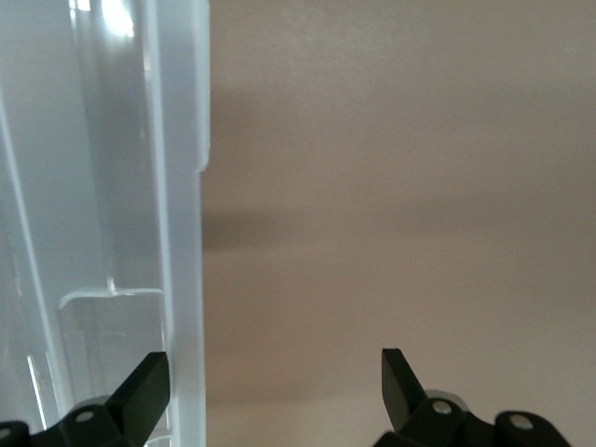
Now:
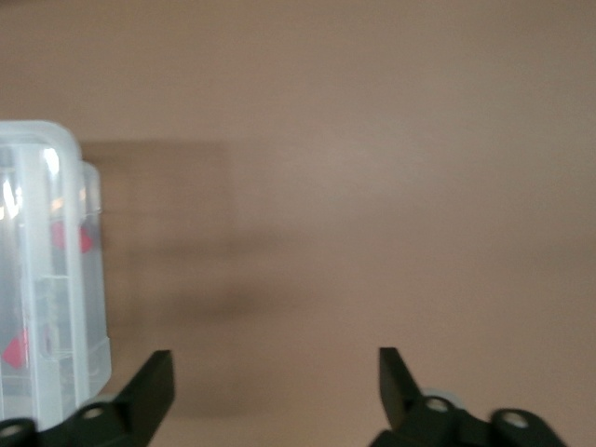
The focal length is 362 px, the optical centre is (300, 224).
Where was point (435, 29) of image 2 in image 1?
out of view
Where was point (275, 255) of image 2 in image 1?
[251, 210]
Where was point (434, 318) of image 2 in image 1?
[465, 302]
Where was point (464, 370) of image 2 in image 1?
[482, 360]
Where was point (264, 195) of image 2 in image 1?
[238, 102]
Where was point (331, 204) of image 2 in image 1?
[353, 131]
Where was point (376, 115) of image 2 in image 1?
out of view
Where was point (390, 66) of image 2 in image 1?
out of view
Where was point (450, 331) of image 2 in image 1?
[479, 319]
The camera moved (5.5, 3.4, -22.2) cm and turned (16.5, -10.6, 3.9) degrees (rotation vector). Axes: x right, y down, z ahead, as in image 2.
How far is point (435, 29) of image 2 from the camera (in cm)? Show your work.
Same point in image 1: out of view, so can't triangulate
Depth: about 50.0 cm
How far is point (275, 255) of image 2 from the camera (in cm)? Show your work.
Same point in image 1: (251, 210)
Lens distortion: small
With the camera's turn undone = (251, 210) rotated by (-16.5, 10.6, -3.9) degrees = (321, 317)
Disparity in y = 317 - 255 = 62 px
Pixels from centre = 317 - 224 = 93 px
Depth = (focal length * move down - pixels from centre * move ahead) / disparity = (362 * 3.4 - 93 * (-22.2)) / 62 = (1230.8 - (-2064.6)) / 62 = 3295.4 / 62 = 53.2 cm
